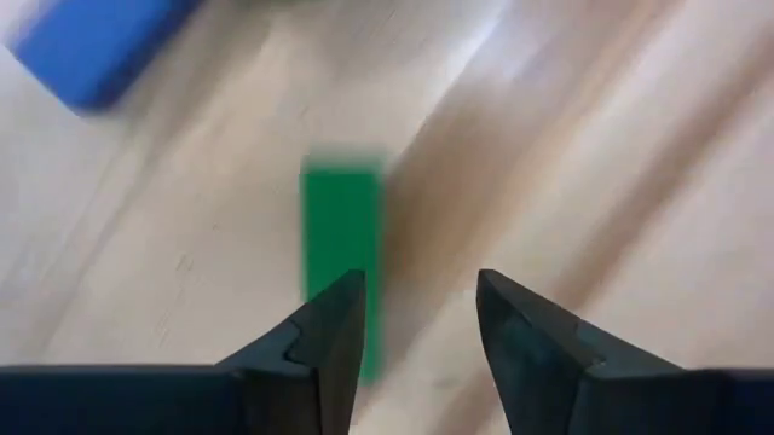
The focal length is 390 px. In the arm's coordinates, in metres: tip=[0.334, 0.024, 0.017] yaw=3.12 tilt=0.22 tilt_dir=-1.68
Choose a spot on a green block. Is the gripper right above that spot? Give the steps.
Green block: pixel (342, 230)
Spot straight below the gripper: (417, 264)
Offset right in the image ≈ -0.024 m
Offset up in the image ≈ 0.014 m
Image right, in the arm's axes = (cos(yaw), sin(yaw)) = (cos(3.12), sin(3.12)) = (-1.000, 0.022)
Image up, in the arm's axes = (-sin(yaw), cos(yaw)) = (-0.022, -1.000)
Move = offset right × image right + offset up × image up = -0.024 × (-1.000, 0.022) + 0.014 × (-0.022, -1.000) = (0.024, -0.015) m
Goal = tip + move = (0.334, 0.024) + (0.024, -0.015) = (0.358, 0.009) m
Distance to move = √(0.024² + (-0.015)²) = 0.028 m
Lined up (within 0.02 m)? 0.028 ≥ 0.02, so no
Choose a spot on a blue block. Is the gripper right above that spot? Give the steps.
Blue block: pixel (98, 48)
Spot straight below the gripper: (417, 264)
Offset right in the image ≈ -0.091 m
Offset up in the image ≈ 0.067 m
Image right, in the arm's axes = (cos(yaw), sin(yaw)) = (cos(3.12), sin(3.12)) = (-1.000, 0.022)
Image up, in the arm's axes = (-sin(yaw), cos(yaw)) = (-0.022, -1.000)
Move = offset right × image right + offset up × image up = -0.091 × (-1.000, 0.022) + 0.067 × (-0.022, -1.000) = (0.090, -0.069) m
Goal = tip + move = (0.334, 0.024) + (0.090, -0.069) = (0.424, -0.045) m
Distance to move = √(0.090² + (-0.069)²) = 0.113 m
Lined up (within 0.02 m)? 0.113 ≥ 0.02, so no
